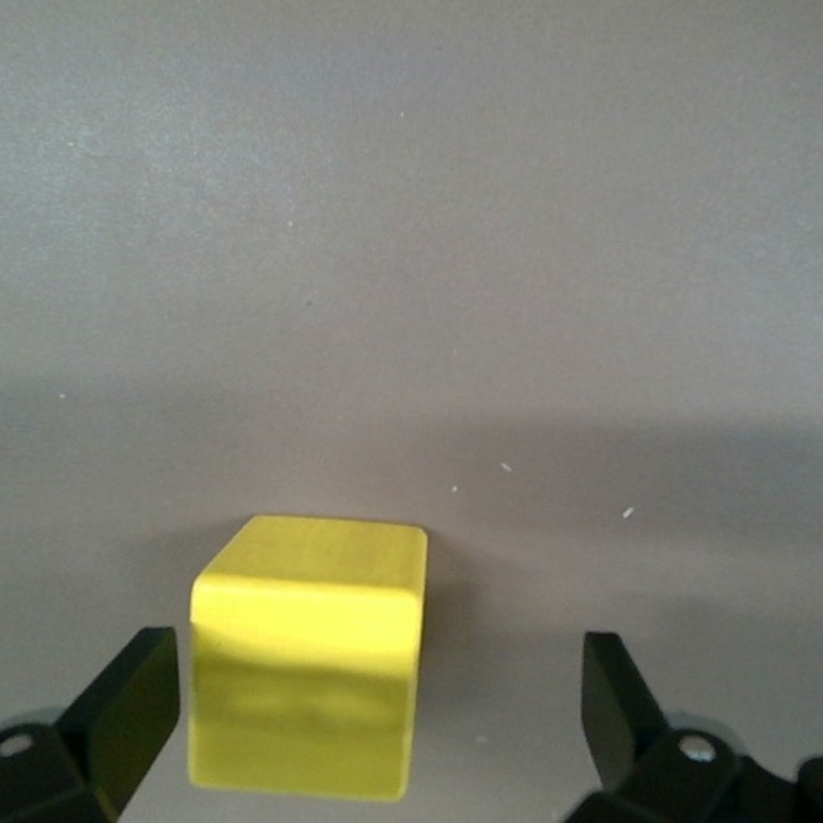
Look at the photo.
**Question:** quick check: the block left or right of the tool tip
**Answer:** Left

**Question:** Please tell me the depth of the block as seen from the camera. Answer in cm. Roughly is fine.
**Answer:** Approximately 15 centimeters

